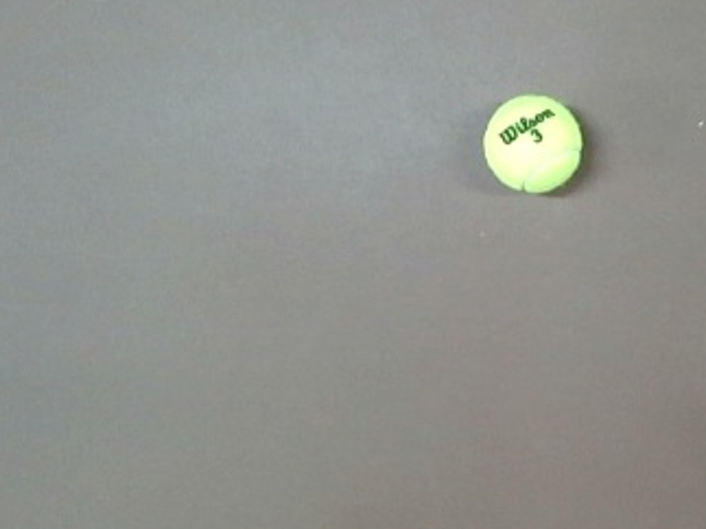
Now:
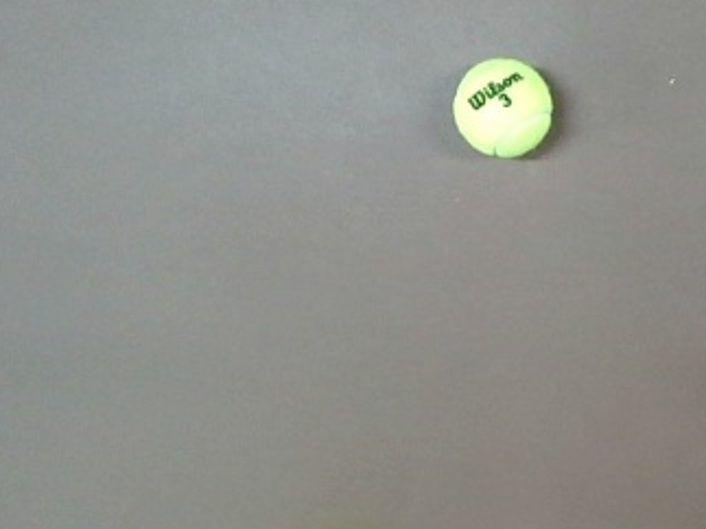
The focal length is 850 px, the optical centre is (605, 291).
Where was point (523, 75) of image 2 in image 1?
[555, 112]
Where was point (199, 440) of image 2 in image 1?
[210, 469]
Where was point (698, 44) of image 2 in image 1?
out of view
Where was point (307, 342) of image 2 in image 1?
[324, 372]
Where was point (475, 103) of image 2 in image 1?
[506, 138]
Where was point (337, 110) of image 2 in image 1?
[367, 141]
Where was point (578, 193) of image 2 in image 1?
[603, 231]
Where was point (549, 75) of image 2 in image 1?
[580, 113]
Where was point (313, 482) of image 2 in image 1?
[323, 515]
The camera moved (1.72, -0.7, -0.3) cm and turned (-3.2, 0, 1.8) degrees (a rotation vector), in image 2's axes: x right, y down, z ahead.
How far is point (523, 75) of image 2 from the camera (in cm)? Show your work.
In image 1: (555, 112)
Lens distortion: small
Without the rotation = (555, 112) rotated by (3.2, 0, -1.8) degrees = (548, 63)
Shift in x = 548 - 523 = 25 px
Pixels from centre = 548 - 605 = -57 px
Depth = (focal length × move right - pixels from centre × move ahead) / shift = (850 × 1.72 - (-57) × (-0.3)) / 25 = (1462 - 17.1) / 25 = 1444.9 / 25 = 57.8 cm
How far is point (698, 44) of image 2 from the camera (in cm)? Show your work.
In image 1: out of view, so can't triangulate
Depth ≈ 62.0 cm
